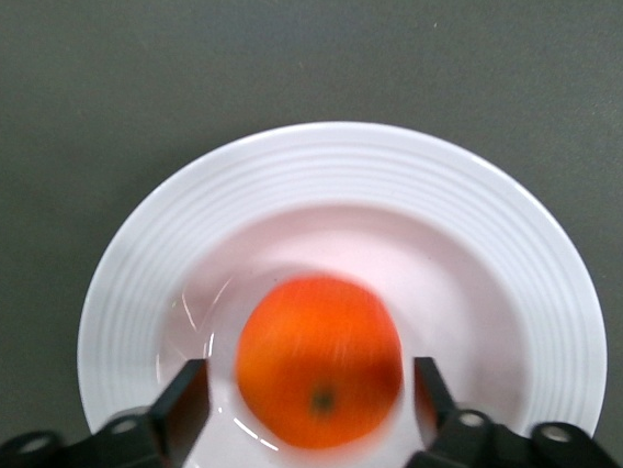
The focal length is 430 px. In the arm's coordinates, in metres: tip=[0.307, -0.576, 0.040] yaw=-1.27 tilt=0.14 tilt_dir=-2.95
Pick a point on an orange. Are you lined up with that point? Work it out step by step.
Orange: at (319, 363)
Going straight down, the gripper lands at: (312, 391)
Offset right in the picture ≈ 0.004 m
Offset up in the picture ≈ 0.021 m
Picture right, in the arm's axes = (cos(yaw), sin(yaw)) = (cos(-1.27), sin(-1.27)) = (0.296, -0.955)
Picture up, in the arm's axes = (-sin(yaw), cos(yaw)) = (0.955, 0.296)
Move = offset right × picture right + offset up × picture up = 0.004 × (0.296, -0.955) + 0.021 × (0.955, 0.296) = (0.021, 0.002) m
Target = tip + move = (0.307, -0.576) + (0.021, 0.002) = (0.328, -0.574) m
Length of the move = √(0.021² + 0.002²) = 0.021 m
Lined up (within 0.02 m)? 0.021 ≥ 0.02, so no
